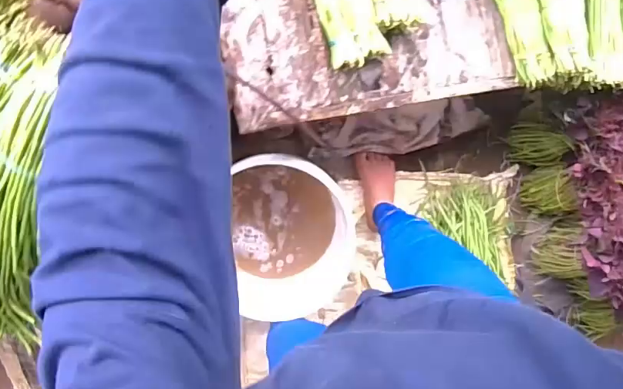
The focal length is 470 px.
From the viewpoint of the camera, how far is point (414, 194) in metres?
1.274

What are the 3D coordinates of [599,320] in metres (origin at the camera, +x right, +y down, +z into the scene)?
(0.958, 0.430, 1.333)

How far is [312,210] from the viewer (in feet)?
3.617

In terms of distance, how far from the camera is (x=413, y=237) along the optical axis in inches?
32.26

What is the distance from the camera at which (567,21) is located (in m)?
0.769

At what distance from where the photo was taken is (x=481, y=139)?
1.282m

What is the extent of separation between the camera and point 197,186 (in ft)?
0.771

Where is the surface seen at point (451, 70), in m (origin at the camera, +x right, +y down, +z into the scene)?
(0.273, -0.244, 0.879)

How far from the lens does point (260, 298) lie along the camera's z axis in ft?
3.630

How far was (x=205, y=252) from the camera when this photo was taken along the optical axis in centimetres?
24.3

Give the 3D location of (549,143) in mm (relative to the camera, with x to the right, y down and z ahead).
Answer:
(642, -136, 1158)

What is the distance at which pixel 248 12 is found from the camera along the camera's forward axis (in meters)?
0.731

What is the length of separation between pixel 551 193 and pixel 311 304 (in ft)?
2.364
